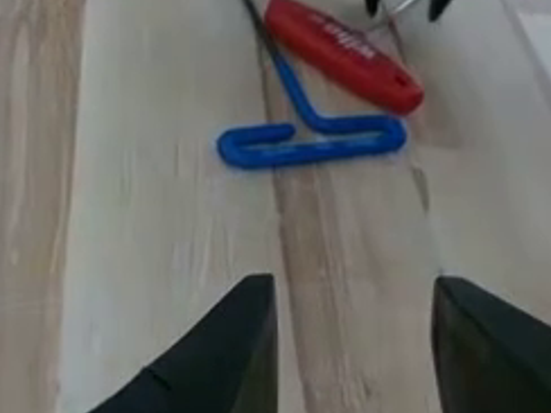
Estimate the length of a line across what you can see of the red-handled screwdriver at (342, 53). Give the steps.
Real size ≈ 7.7 cm
Opposite edges: (270, 3), (416, 105)
Apparent size = √((416 − 270)² + (105 − 3)²) = 178 px
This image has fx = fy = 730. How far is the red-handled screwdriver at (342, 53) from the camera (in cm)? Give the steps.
Distance from the camera = focal length × real size / apparent size = 730 × 7.7 / 178 = 31.6 cm
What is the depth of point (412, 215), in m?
0.274
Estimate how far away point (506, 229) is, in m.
0.284
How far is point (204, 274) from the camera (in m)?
0.229
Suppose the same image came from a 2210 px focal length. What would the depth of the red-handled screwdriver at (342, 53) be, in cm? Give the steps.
Distance from the camera = focal length × real size / apparent size = 2210 × 7.7 / 178 = 95.6 cm
